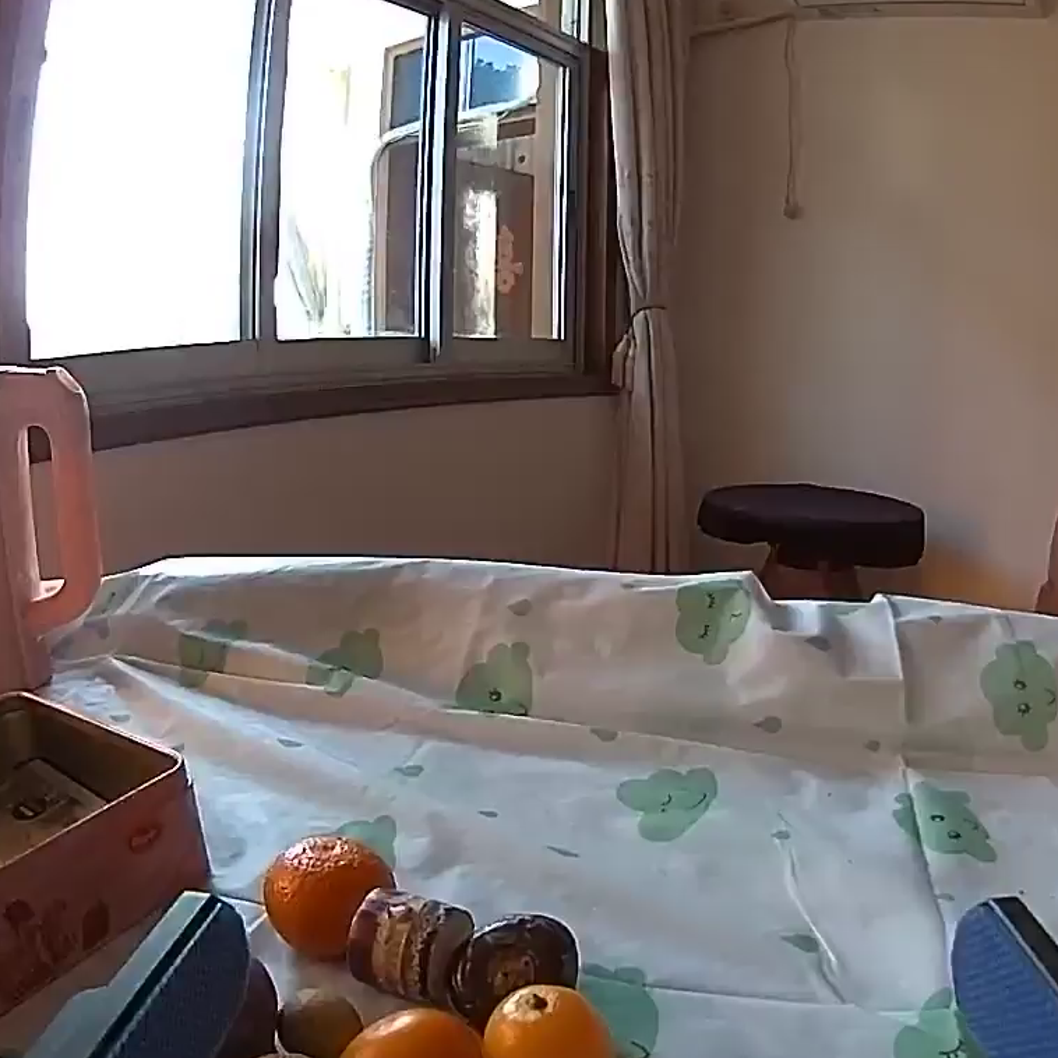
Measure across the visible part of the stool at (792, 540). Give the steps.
Actual size ≈ 51.5 cm
Opposite edges: (722, 540), (923, 540)
Size in the image = 923 − 722 = 201 px
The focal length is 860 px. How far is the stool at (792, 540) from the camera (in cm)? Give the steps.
Depth = focal length × actual size / size in the image = 860 × 51.5 / 201 = 220.3 cm
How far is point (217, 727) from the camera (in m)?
0.422
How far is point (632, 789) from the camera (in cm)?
39.1
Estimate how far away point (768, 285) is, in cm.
243.0
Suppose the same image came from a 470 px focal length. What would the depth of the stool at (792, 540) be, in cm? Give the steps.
Depth = focal length × actual size / size in the image = 470 × 51.5 / 201 = 120.4 cm
